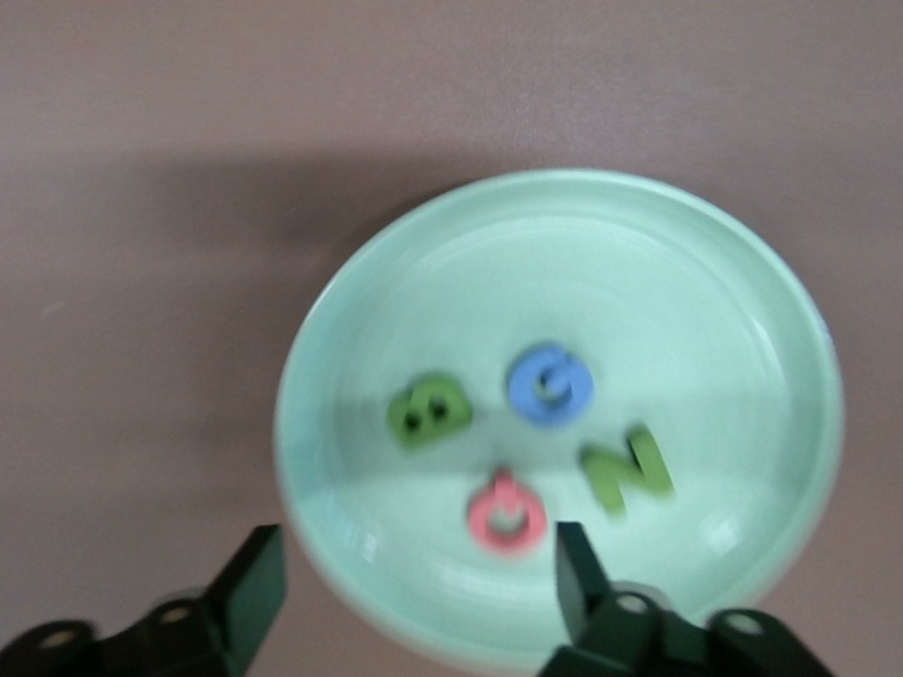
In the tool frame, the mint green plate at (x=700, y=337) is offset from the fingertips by 101 mm right, 56 mm up and 40 mm forward.
